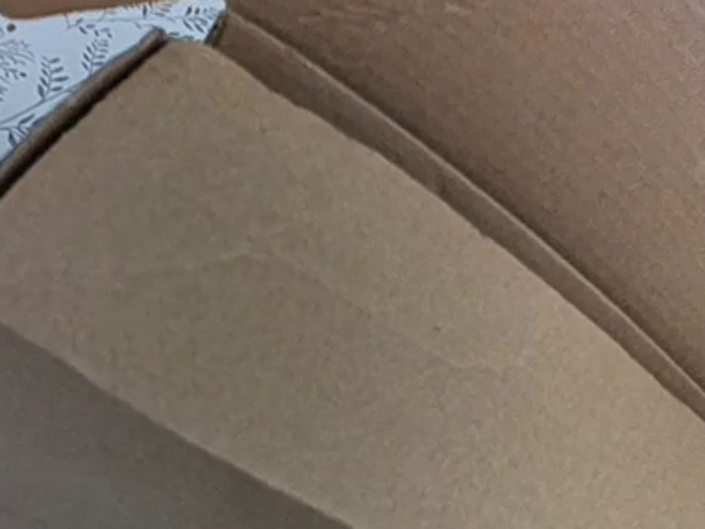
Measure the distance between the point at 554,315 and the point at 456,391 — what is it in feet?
0.108

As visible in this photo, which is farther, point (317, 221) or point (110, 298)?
point (317, 221)

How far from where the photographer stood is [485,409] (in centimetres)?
8.9

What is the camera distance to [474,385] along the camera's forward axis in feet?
0.297

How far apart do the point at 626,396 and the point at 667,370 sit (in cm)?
2.4

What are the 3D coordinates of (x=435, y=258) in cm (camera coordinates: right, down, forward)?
(1.3, -0.1, 9.9)

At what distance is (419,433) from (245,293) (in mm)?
29

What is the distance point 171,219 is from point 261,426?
1.10 inches

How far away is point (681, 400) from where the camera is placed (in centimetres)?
13.4

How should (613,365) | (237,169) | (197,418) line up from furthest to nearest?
(613,365)
(237,169)
(197,418)

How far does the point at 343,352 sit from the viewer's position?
8.0 centimetres

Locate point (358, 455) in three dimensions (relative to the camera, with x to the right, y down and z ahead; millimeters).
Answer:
(1, 23, 73)

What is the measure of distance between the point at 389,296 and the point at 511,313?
0.026 meters

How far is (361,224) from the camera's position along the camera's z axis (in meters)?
0.094

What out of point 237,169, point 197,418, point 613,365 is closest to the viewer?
point 197,418

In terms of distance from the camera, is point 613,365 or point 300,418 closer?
point 300,418

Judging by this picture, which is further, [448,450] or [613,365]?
[613,365]

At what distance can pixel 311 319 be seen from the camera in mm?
80

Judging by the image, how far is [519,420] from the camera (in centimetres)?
9.2

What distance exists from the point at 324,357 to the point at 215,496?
0.072ft

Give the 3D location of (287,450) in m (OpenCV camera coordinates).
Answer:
(-0.007, 0.021, 0.069)

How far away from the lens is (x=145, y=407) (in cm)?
6.3

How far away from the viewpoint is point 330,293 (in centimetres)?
8.3
